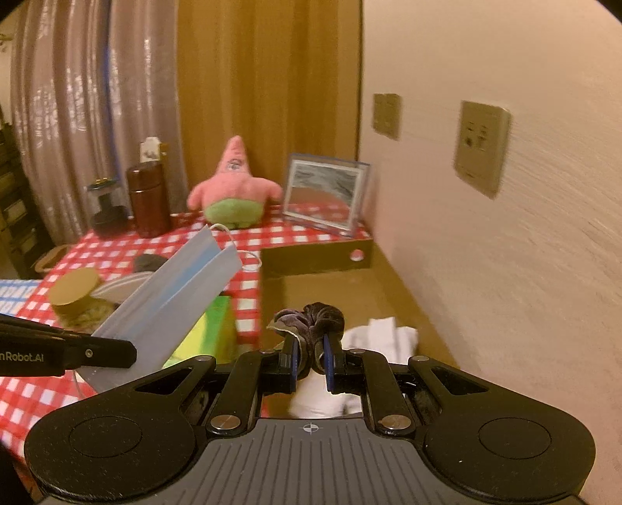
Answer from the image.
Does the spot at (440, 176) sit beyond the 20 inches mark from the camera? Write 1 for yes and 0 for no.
0
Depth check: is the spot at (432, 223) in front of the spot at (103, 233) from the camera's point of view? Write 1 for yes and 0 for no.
1
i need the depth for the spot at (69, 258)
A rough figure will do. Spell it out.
twenty-four inches
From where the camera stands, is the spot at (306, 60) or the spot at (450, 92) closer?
the spot at (450, 92)
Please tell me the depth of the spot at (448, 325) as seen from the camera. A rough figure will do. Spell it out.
thirteen inches
